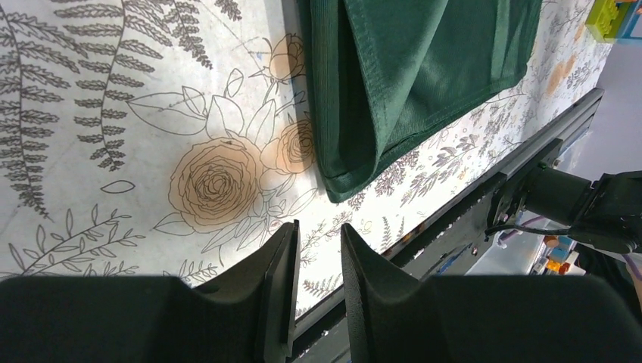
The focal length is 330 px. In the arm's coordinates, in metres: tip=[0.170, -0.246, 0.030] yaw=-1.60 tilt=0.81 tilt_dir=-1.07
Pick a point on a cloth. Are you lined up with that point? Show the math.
Cloth: at (413, 60)
Where the gripper would land if it went straight down: (290, 207)
Gap right in the picture ≈ 0.054 m
Gap up in the picture ≈ 0.068 m
Picture right, in the arm's axes = (cos(yaw), sin(yaw)) = (cos(-1.60), sin(-1.60)) = (-0.029, -1.000)
Picture up, in the arm's axes = (-sin(yaw), cos(yaw)) = (1.000, -0.029)
Move = gap right * picture right + gap up * picture up = 0.054 * (-0.029, -1.000) + 0.068 * (1.000, -0.029) = (0.066, -0.056) m
New position = tip + move = (0.170, -0.246) + (0.066, -0.056) = (0.236, -0.302) m
Distance to move = sqrt(0.066^2 + (-0.056)^2) = 0.087 m
Lined up (within 0.02 m)? 0.087 >= 0.02, so no
